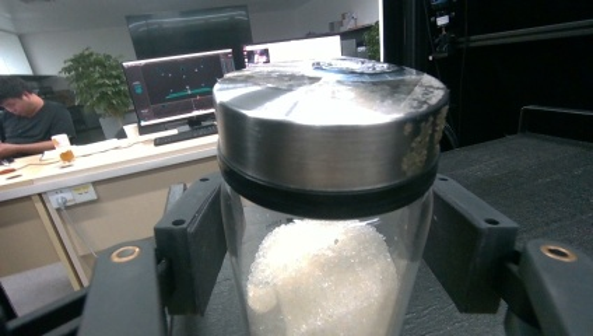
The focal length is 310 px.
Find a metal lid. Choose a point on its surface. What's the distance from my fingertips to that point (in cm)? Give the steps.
Where the fingertips would meet: pixel (321, 188), depth ~ 11.4 cm
Metal lid: pixel (332, 123), depth ~ 5.7 cm
Forward = object depth - fingertip depth = 5.7 - 11.4 = -5.7 cm
Right of the fingertips ~ -0.3 cm
Down from the fingertips ~ -1.6 cm
Straight-line distance = sqrt(forward**2 + right**2 + down**2) = sqrt((-5.7)**2 + (-0.3)**2 + (-1.6)**2) = 5.9 cm
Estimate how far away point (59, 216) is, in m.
1.262
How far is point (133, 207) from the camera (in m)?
1.317
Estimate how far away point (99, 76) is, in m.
3.103
